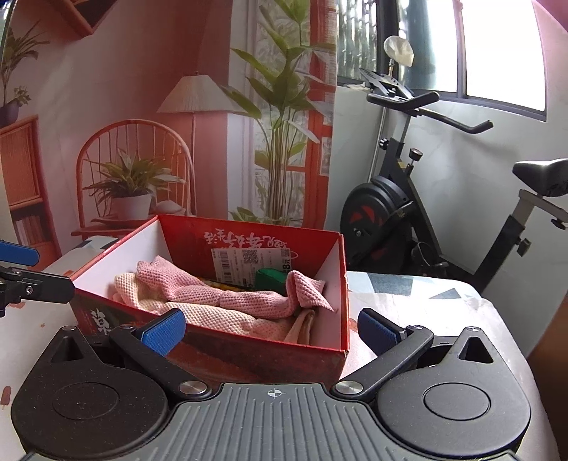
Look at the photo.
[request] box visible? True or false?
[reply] true
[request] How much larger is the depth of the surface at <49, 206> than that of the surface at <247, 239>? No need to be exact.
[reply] 26 cm
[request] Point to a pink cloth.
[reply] <231, 294>
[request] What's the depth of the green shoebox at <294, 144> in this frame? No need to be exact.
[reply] can't see any green shoebox
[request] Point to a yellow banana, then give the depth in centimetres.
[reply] yellow banana not visible
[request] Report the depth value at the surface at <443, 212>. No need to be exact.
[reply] 104 cm
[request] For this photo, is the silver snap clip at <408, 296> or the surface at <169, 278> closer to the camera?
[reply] not in this picture
